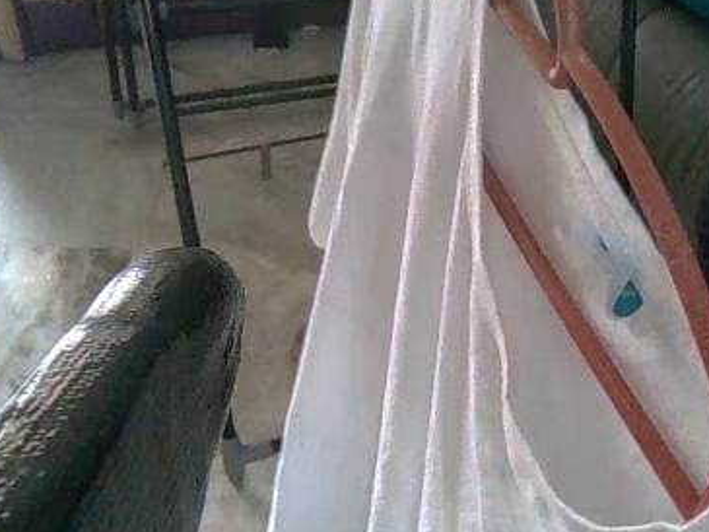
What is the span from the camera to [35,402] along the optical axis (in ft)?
0.23

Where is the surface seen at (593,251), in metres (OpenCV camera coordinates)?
(0.083, -0.005, 0.267)

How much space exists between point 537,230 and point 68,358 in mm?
236

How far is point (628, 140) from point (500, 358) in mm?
100

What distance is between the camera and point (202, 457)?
3.50 inches

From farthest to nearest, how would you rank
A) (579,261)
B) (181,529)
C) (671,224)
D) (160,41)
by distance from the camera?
(160,41)
(579,261)
(671,224)
(181,529)

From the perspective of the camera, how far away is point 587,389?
27.6 cm

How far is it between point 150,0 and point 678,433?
2.130 ft

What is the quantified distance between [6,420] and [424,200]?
29.1 centimetres

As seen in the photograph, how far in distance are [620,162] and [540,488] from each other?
120 mm

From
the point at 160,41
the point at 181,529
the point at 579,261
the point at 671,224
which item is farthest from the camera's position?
the point at 160,41

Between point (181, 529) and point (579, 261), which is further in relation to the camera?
point (579, 261)

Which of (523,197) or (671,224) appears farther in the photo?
(523,197)

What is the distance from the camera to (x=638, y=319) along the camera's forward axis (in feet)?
0.83

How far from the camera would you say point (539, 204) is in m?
0.29

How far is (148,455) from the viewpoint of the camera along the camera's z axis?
7.4 centimetres

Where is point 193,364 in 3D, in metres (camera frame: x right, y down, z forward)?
(-0.016, 0.010, 0.083)

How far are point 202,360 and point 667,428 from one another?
20.0 cm

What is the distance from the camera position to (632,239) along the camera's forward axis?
0.826ft

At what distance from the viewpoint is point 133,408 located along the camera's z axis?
0.07m

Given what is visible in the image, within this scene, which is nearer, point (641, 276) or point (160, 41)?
point (641, 276)

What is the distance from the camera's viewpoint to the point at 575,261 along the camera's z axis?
27.5cm

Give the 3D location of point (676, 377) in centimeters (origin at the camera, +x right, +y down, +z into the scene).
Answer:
(10.2, 3.6, 24.1)
